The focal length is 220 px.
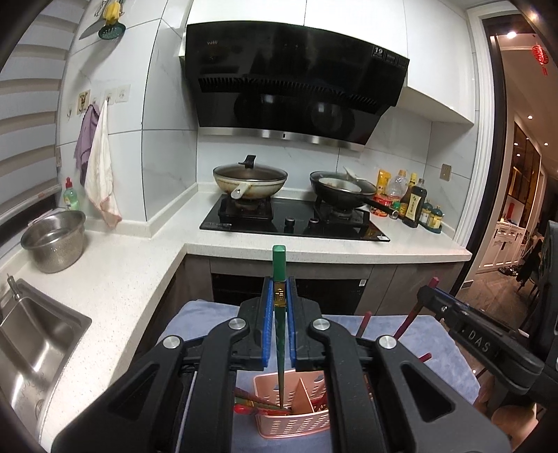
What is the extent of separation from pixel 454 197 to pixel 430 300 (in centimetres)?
118.9

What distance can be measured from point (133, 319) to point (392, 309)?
1029 millimetres

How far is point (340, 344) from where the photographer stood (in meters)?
0.064

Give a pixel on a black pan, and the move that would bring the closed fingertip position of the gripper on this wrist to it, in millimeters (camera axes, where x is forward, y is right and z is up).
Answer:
(343, 192), offset (712, 263, 173)

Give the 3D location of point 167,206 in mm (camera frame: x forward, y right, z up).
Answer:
(779, -449, 79)

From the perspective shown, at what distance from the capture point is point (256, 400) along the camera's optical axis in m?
0.151

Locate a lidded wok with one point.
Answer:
[249,179]

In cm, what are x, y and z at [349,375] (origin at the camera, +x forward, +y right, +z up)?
(5.0, 2.1, -4.4)

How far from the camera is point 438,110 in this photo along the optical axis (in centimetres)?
79.0

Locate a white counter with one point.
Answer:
(115,278)

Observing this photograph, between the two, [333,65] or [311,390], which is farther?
[333,65]

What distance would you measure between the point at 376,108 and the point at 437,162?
0.622 metres

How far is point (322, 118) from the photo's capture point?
0.939 meters

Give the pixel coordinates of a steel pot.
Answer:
(54,240)

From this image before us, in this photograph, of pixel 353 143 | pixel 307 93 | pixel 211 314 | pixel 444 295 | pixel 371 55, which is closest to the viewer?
pixel 444 295

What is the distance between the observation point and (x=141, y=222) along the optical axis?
62.0 cm

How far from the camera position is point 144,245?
1.952 ft

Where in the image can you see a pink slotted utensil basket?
(296, 423)

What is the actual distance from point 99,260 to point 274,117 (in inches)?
37.10

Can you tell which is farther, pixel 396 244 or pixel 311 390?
pixel 396 244

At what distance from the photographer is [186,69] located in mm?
632

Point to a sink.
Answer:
(31, 345)

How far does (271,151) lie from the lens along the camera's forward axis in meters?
1.126
